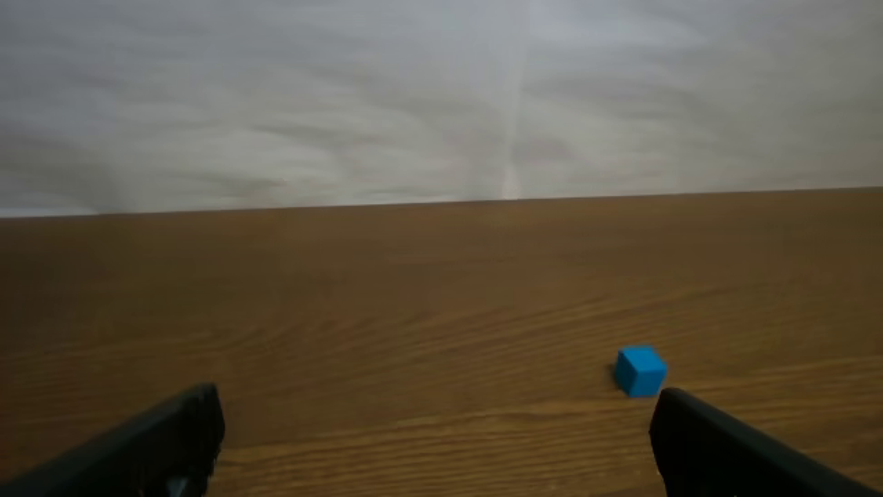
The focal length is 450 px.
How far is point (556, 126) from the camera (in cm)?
64.9
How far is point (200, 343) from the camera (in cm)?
37.1
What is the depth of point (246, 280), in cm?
45.7
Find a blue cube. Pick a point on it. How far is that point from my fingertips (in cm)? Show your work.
Where the fingertips would meet: pixel (432, 415), depth ≈ 9.6 cm
Blue cube: pixel (639, 372), depth ≈ 33.4 cm
Ahead = object depth - fingertip depth = 33.4 - 9.6 = 23.8 cm
Right of the fingertips ≈ 15.6 cm
Down from the fingertips ≈ 5.6 cm
Distance = sqrt(ahead^2 + right^2 + down^2) = sqrt(23.8^2 + 15.6^2 + 5.6^2) = 29.0 cm
